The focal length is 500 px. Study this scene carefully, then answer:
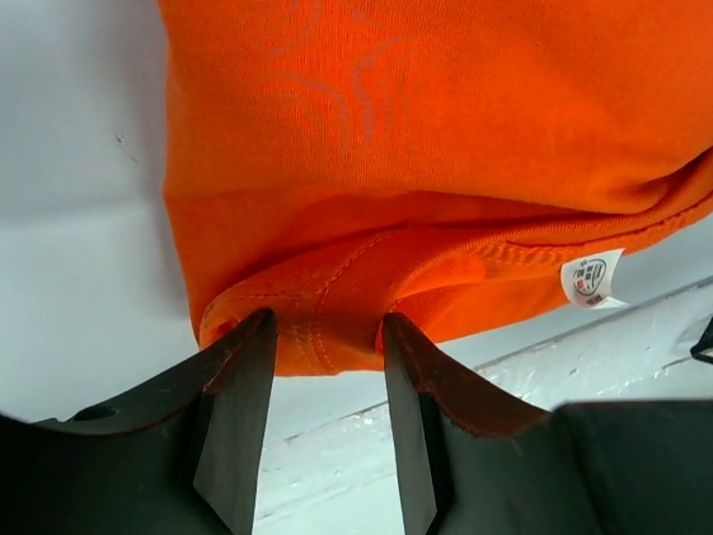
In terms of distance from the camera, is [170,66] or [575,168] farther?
[575,168]

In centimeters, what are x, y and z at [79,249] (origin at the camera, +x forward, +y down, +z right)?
(17.0, -0.6, -9.7)

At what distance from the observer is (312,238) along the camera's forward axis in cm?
15.9

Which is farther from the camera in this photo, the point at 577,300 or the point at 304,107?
the point at 577,300

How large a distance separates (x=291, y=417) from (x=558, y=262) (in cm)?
16.6

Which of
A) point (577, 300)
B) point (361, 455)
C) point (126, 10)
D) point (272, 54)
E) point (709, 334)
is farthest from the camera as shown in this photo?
point (709, 334)

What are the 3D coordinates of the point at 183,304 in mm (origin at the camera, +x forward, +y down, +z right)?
(200, 15, -70)

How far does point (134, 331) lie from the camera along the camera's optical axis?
0.20 m

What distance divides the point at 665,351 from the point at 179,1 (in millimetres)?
416

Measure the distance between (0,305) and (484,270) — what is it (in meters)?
0.17

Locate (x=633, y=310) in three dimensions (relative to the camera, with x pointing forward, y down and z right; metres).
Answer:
(0.332, 0.029, 0.184)

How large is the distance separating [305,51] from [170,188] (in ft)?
0.20

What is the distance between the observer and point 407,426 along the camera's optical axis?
0.09 metres

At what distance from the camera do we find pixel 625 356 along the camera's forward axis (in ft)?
1.21

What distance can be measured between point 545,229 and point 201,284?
11.5 centimetres

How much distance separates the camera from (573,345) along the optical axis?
1.084 feet

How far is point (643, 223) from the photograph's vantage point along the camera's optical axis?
0.17 meters

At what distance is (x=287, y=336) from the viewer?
157 millimetres

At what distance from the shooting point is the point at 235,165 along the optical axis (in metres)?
0.12

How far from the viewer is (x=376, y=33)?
10.5 centimetres

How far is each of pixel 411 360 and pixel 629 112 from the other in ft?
0.30

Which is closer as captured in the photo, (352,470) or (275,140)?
(275,140)

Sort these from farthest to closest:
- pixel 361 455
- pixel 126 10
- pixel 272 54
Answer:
pixel 361 455 > pixel 126 10 > pixel 272 54
